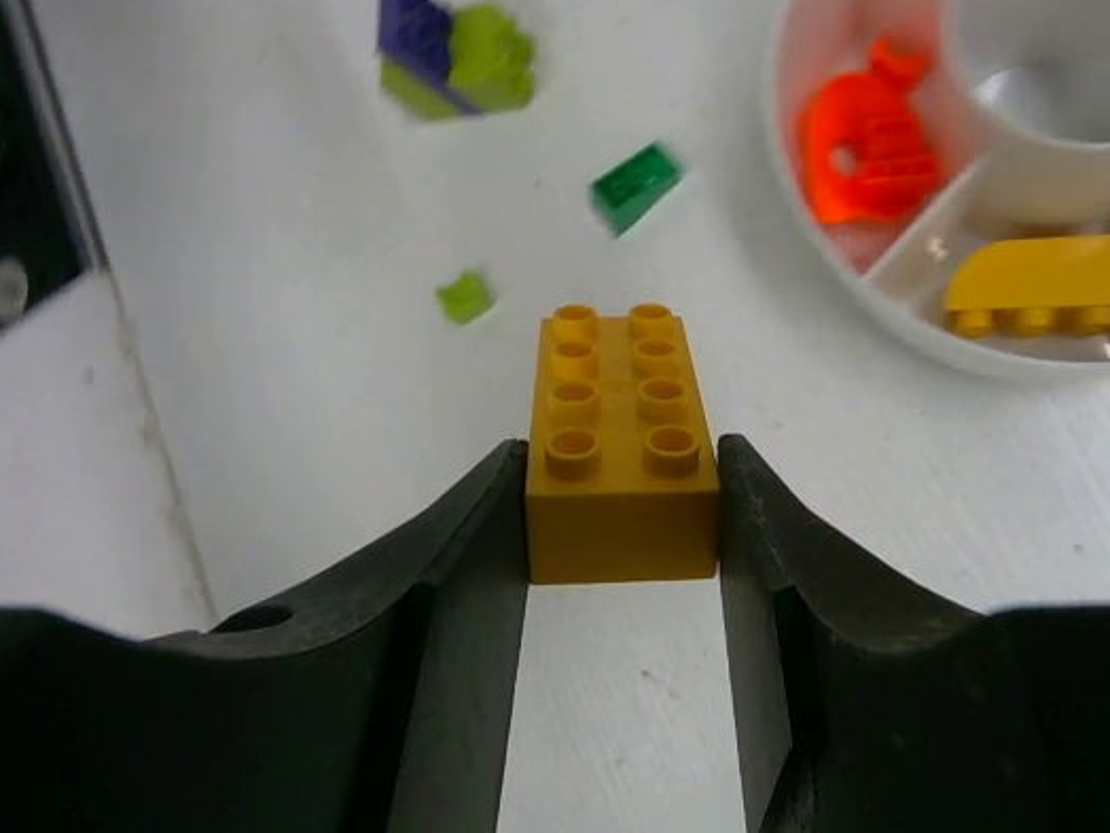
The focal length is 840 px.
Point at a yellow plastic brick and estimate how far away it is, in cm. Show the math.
Pixel: (1079, 282)
Endpoints: (1073, 238), (1076, 334)
Apparent span = sqrt((1076 - 1073)**2 + (334 - 238)**2) = 96 px
True span ~ 2.6 cm
Depth = focal length * true span / apparent span = 840 * 2.6 / 96 = 22.8 cm
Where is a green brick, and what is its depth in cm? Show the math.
Pixel: (632, 187)
Endpoints: (600, 214), (671, 160)
Apparent span = sqrt((671 - 600)**2 + (214 - 160)**2) = 89 px
True span ~ 3.5 cm
Depth = focal length * true span / apparent span = 840 * 3.5 / 89 = 33.0 cm
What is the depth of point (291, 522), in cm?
35.8
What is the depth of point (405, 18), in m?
0.300
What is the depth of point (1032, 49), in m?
0.252
